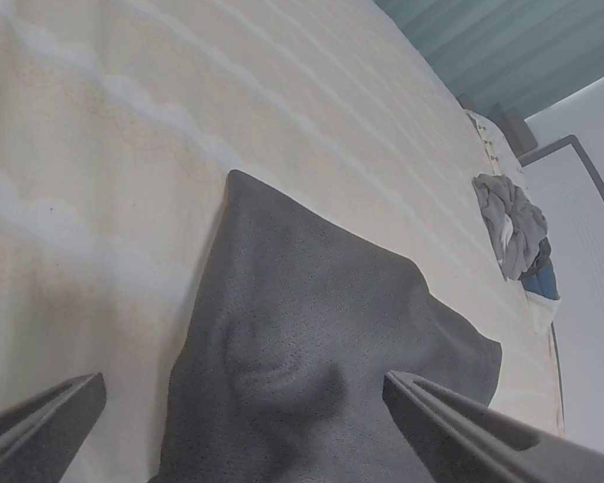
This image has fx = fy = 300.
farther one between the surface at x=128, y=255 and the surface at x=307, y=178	The surface at x=307, y=178
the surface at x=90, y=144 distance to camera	0.097 meters
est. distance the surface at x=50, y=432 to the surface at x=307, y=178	0.179 meters
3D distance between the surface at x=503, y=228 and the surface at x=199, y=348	0.683 meters
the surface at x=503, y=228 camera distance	0.601 meters
